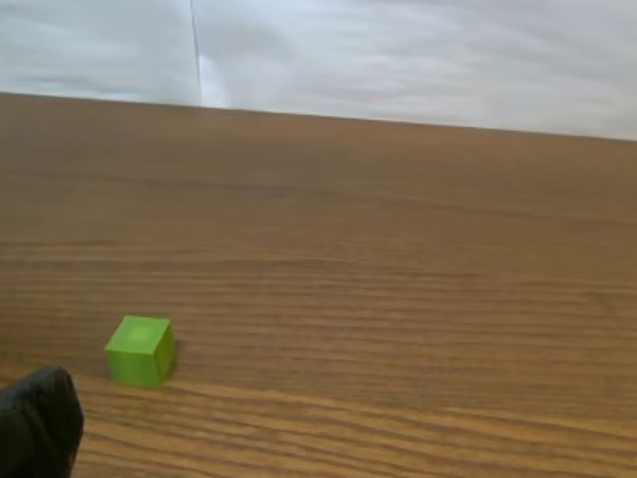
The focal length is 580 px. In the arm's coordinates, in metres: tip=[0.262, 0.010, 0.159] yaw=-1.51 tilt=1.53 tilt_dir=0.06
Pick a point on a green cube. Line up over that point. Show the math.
Green cube: at (142, 350)
Where the gripper would land: below the picture
Gap right in the picture ≈ -0.111 m
Gap up in the picture ≈ 0.154 m
Picture right, in the arm's axes = (cos(yaw), sin(yaw)) = (cos(-1.51), sin(-1.51)) = (0.061, -0.998)
Picture up, in the arm's axes = (-sin(yaw), cos(yaw)) = (0.998, 0.061)
Move = gap right × picture right + gap up × picture up = -0.111 × (0.061, -0.998) + 0.154 × (0.998, 0.061) = (0.147, 0.120) m
Goal = tip + move = (0.262, 0.010) + (0.147, 0.120) = (0.409, 0.130) m
Distance to move = √(0.147² + 0.120²) = 0.190 m
Already lined up (within 0.02 m)? 0.190 ≥ 0.02, so no
